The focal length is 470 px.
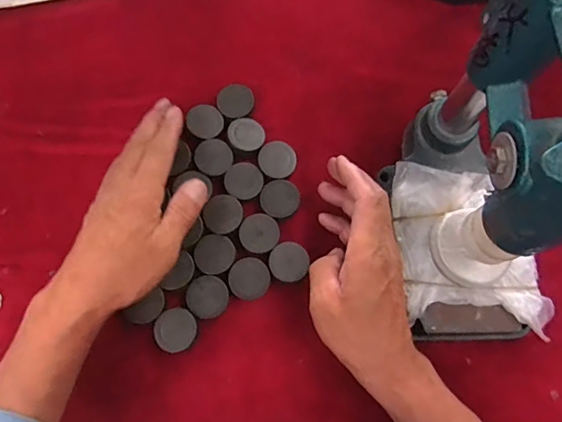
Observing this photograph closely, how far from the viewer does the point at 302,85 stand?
444 millimetres

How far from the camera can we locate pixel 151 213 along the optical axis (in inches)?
13.29

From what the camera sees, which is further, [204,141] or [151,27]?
[151,27]

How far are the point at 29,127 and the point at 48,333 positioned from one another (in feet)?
0.66

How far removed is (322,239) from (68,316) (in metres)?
0.20

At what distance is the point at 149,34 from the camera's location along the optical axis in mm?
451

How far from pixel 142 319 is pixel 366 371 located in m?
0.17

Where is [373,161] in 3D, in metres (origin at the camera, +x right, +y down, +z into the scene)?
(0.082, -0.044, 0.416)

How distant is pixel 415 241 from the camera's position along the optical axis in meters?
0.36

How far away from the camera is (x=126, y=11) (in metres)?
0.45

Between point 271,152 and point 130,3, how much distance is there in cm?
21.1

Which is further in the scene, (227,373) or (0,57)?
(0,57)

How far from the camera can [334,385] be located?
1.197 ft

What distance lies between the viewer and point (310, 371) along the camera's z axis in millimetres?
368

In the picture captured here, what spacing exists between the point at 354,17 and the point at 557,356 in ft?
1.16

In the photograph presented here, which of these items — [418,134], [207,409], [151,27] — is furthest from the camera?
[151,27]

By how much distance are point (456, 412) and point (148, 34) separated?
1.361 ft

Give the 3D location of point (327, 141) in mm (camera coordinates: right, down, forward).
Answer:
(42, -63, 424)

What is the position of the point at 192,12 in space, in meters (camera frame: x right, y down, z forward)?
(-0.087, -0.195, 0.458)

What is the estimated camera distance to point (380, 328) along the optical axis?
0.32 meters

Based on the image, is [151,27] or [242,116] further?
[151,27]

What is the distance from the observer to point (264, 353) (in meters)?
0.37

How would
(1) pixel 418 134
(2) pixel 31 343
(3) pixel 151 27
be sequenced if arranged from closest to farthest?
(2) pixel 31 343 → (1) pixel 418 134 → (3) pixel 151 27
